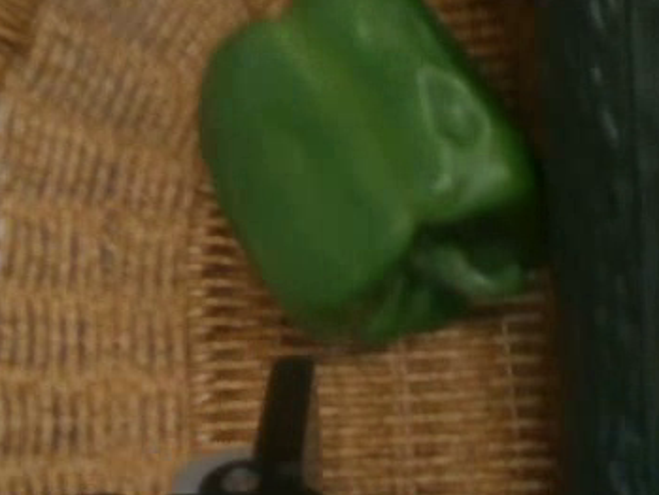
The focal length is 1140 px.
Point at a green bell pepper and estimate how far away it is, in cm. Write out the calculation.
Location: (376, 178)
Edge pixels: (246, 249), (484, 85)
Size in the image = sqrt((484 - 246)^2 + (249 - 85)^2) = 289 px
True size ≈ 6.4 cm
Depth = focal length * true size / size in the image = 1140 * 6.4 / 289 = 25.2 cm
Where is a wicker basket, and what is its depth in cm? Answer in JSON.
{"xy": [78, 329], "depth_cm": 28.2}
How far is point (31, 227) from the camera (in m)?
0.282
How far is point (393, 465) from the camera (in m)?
0.267
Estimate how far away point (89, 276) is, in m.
0.285
